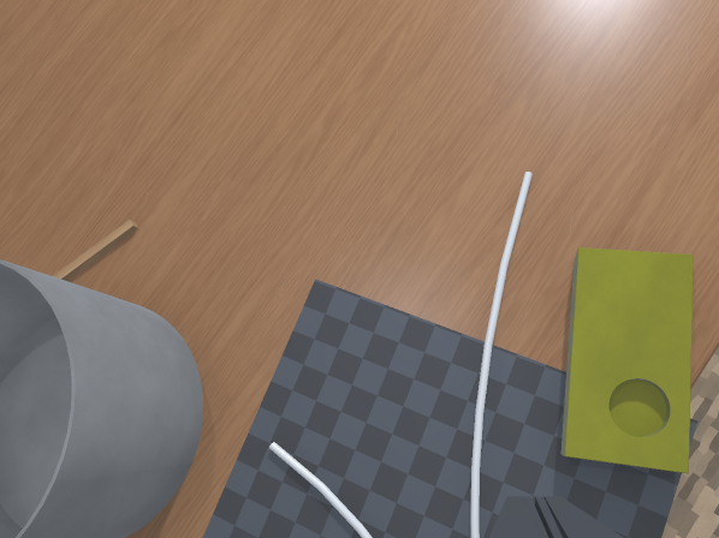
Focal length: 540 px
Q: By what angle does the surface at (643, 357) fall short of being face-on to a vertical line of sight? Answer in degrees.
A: 0°
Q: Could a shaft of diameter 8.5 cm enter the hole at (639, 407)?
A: No
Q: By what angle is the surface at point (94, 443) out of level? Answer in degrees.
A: 90°
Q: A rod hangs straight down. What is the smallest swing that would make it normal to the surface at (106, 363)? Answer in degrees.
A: 90°
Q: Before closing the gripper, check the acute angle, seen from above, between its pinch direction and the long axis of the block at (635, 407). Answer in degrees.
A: 82°
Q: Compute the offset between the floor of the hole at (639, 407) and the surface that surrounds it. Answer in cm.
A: 1.0 cm
